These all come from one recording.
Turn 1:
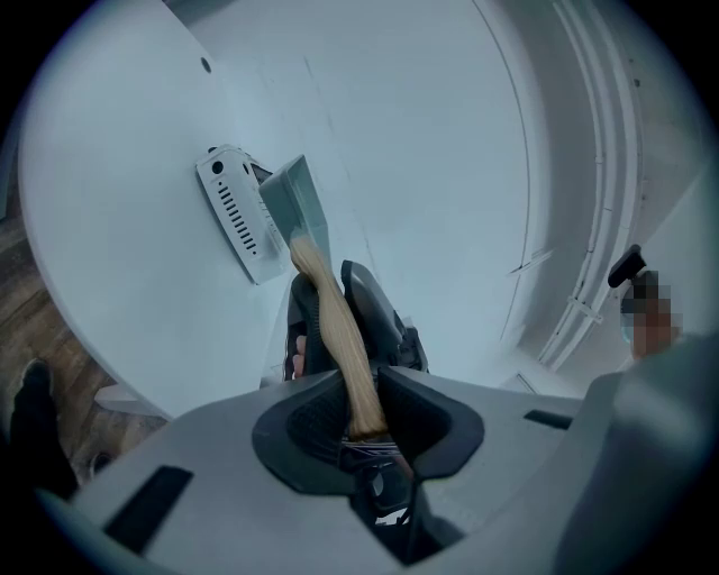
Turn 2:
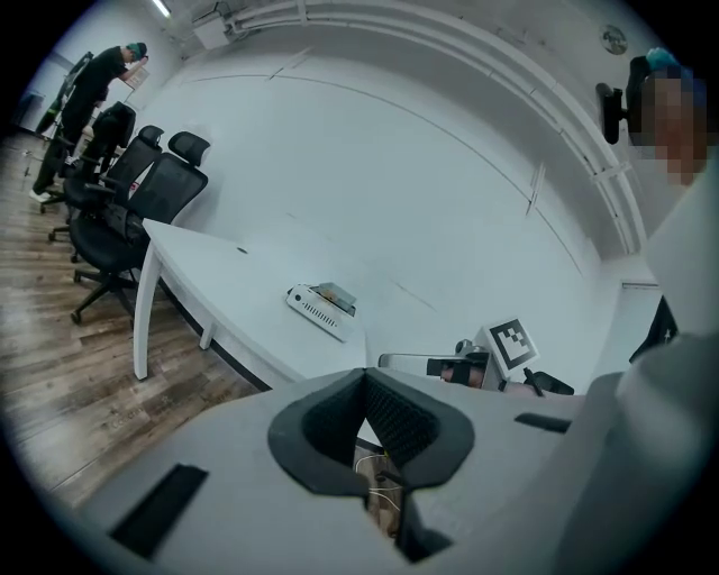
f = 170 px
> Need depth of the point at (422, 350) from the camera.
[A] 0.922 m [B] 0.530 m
[A]
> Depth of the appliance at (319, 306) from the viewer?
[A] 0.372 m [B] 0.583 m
[B]
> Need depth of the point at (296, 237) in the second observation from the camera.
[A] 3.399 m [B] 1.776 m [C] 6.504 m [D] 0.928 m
[D]
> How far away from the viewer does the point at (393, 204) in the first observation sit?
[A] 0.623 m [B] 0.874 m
[A]
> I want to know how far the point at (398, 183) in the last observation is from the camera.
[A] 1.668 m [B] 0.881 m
[B]
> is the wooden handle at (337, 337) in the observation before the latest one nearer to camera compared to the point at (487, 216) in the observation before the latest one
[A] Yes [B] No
[A]
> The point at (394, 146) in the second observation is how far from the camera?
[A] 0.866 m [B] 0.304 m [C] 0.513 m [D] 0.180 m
[A]
